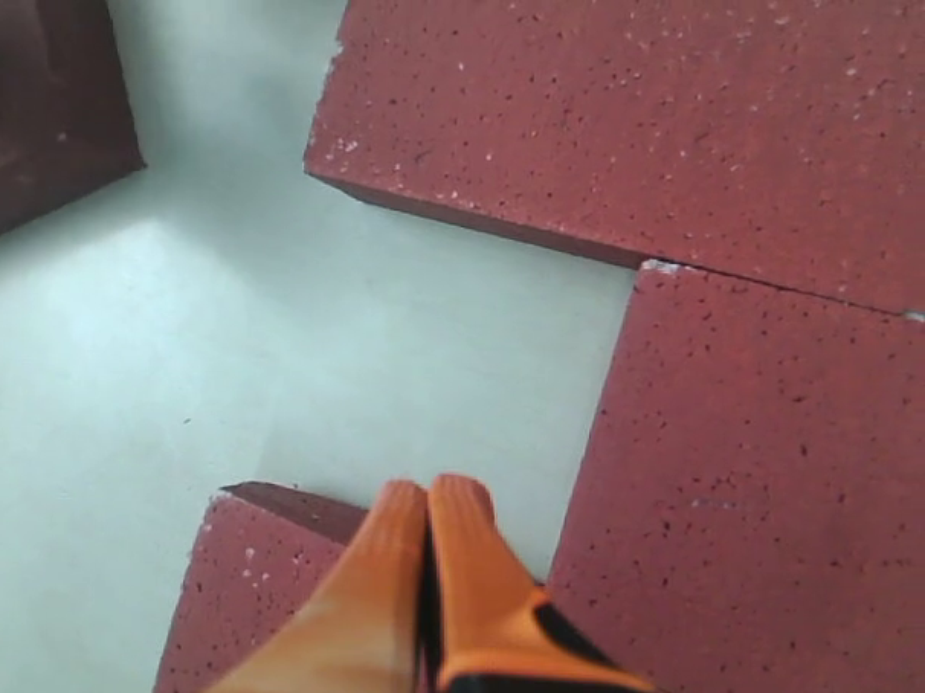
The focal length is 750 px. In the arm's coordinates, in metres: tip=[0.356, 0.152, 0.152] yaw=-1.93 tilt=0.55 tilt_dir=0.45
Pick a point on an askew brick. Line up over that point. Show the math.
Askew brick: at (269, 541)
Going straight down, the gripper lands at: (582, 451)
Error right in the picture ≈ -0.107 m
Error up in the picture ≈ -0.038 m
Picture right, in the arm's axes = (cos(yaw), sin(yaw)) = (cos(-1.93), sin(-1.93)) = (-0.352, -0.936)
Picture up, in the arm's axes = (-sin(yaw), cos(yaw)) = (0.936, -0.352)
Move = error right · picture right + error up · picture up = -0.107 · (-0.352, -0.936) + (-0.038) · (0.936, -0.352) = (0.002, 0.114) m
Target = tip + move = (0.356, 0.152) + (0.002, 0.114) = (0.358, 0.266) m
Distance to move = √(0.002² + 0.114²) = 0.114 m
Lined up before moving (within 0.02 m)? 0.114 ≥ 0.02, so no
